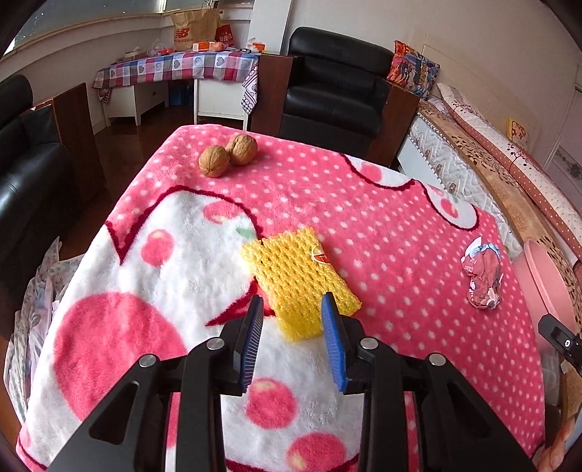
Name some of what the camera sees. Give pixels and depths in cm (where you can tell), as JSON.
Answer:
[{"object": "pink dotted blanket", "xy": [366, 204], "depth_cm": 24.3}, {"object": "checked side table", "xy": [178, 65], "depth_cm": 99.2}, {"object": "black sofa", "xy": [13, 174]}, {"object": "yellow foam net sleeve", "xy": [299, 281]}]

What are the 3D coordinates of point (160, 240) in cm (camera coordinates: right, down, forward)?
(-10.4, 0.3, 16.3)

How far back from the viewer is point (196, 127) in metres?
0.27

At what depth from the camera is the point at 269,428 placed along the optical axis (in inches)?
3.78

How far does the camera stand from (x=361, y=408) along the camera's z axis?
110mm

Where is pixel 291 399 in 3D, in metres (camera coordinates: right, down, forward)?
(0.000, 0.095, 0.111)

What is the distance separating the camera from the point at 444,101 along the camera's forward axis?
1.08m

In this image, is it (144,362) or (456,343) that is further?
(456,343)

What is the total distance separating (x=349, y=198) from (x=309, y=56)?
64.43 inches

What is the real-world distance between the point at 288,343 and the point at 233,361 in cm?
7.0

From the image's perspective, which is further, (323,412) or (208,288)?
(208,288)

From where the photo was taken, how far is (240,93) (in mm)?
1157

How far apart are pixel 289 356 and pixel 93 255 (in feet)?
0.55

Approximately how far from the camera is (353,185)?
0.26 m

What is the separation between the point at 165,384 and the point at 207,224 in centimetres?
14.2

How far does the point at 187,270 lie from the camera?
153mm

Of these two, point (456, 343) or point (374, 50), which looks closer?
point (456, 343)

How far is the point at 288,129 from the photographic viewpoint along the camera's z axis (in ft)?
4.12
